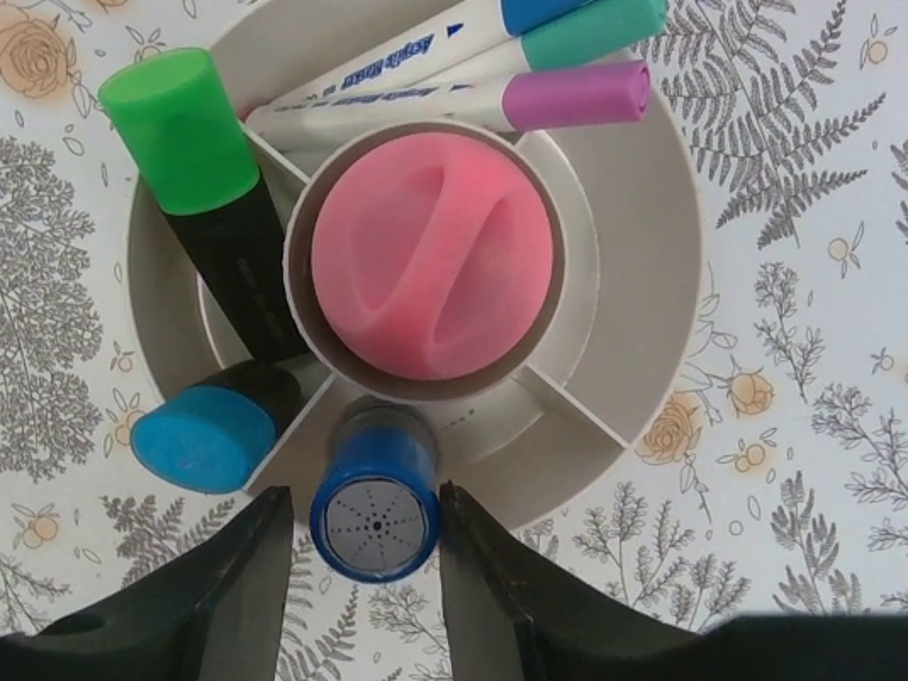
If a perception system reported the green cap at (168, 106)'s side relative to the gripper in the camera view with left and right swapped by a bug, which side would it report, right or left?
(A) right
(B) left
(A)
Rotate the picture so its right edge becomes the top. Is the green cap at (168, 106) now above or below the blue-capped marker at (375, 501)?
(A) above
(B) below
(B)
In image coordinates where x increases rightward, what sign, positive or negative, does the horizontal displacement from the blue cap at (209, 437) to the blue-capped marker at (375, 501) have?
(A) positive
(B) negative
(A)
